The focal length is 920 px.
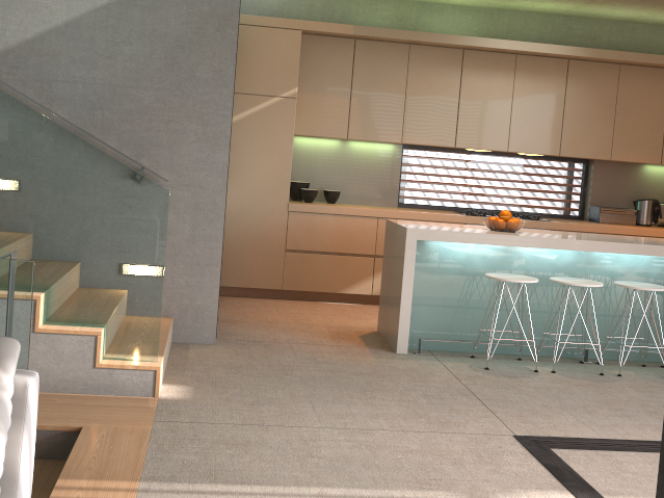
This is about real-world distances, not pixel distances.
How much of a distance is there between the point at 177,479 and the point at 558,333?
388cm

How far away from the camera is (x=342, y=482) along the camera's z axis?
3929mm

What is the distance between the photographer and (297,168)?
29.6 ft

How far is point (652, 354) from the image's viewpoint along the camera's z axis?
7.01 meters

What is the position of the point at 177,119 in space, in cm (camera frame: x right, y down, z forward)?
(-105, -88, 621)

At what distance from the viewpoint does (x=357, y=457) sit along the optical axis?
4.26 meters

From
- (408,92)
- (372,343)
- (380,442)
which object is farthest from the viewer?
(408,92)

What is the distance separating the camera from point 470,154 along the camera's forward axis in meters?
9.37

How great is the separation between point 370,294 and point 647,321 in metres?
2.82

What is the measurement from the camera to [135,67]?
20.1 ft

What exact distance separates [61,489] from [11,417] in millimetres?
1396

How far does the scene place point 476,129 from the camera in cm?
879

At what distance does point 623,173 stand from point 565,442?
17.4 feet

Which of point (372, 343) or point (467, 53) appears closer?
point (372, 343)

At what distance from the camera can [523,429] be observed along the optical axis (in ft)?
16.2

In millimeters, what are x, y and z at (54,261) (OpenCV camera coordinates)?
(-1485, 65, 4921)

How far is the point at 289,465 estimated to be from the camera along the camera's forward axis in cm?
409

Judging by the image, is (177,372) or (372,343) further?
(372,343)

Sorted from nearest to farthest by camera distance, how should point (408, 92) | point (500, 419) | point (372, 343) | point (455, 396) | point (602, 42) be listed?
point (500, 419), point (455, 396), point (372, 343), point (408, 92), point (602, 42)

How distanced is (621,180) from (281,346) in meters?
4.66

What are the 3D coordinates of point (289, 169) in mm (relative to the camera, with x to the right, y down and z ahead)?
(-390, -725, 8390)

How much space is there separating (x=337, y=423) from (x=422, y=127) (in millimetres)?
4535

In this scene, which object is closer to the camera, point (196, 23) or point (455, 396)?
point (455, 396)
